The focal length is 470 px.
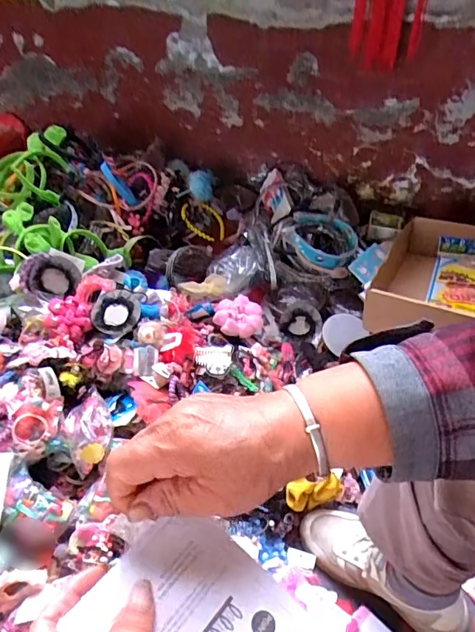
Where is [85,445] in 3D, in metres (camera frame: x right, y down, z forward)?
(-0.241, 0.205, 0.747)

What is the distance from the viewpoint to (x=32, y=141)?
3.568ft

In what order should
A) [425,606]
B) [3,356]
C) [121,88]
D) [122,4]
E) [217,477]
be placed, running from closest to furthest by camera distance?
[217,477] < [425,606] < [3,356] < [122,4] < [121,88]

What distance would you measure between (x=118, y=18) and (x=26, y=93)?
437mm

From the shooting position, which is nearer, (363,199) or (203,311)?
(203,311)

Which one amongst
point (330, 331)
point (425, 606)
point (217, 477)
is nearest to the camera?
point (217, 477)

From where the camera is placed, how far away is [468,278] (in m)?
0.92

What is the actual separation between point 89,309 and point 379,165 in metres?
0.84

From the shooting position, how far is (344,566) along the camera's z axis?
66.3cm

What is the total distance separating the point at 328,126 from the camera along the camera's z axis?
1.25 meters

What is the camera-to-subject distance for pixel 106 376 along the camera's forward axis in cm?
87.3

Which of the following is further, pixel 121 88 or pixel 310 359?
pixel 121 88

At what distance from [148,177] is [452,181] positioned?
77.1cm

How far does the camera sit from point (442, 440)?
0.28 m

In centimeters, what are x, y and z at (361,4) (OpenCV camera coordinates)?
(27.1, -68.4, 103.6)

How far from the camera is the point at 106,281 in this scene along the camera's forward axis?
0.97 meters

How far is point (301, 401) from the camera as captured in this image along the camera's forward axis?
287 mm

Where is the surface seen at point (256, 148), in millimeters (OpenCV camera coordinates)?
(54, -480, 1349)

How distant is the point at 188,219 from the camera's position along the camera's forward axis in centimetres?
123.1

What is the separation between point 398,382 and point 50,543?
659mm

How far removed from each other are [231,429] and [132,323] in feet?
2.26

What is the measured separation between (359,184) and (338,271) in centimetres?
40.4
